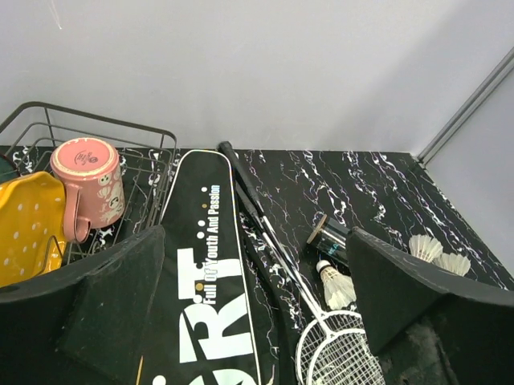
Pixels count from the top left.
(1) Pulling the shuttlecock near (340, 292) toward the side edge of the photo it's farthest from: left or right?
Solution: left
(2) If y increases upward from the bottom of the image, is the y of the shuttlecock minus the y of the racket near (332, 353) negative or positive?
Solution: positive
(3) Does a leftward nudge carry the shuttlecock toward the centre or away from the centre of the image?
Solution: toward the centre
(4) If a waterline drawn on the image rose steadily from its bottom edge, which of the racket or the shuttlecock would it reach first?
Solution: the racket
